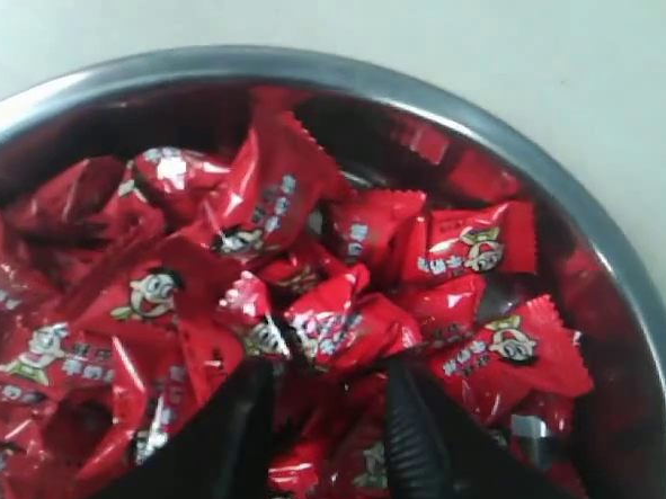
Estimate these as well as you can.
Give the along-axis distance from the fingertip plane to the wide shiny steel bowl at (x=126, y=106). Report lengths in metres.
0.031m
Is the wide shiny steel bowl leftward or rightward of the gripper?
left
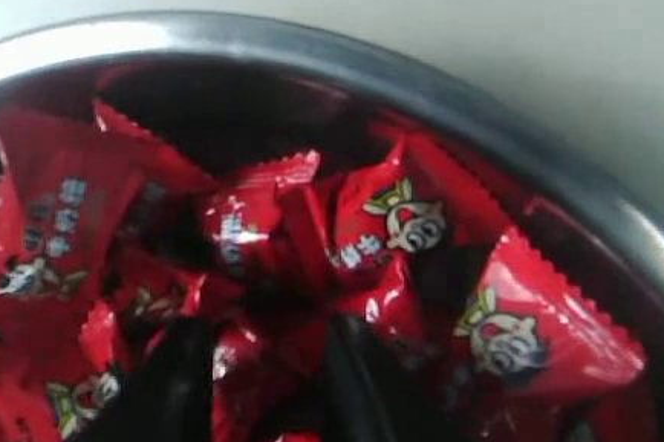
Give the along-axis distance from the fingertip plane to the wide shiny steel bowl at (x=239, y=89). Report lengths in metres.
0.032m
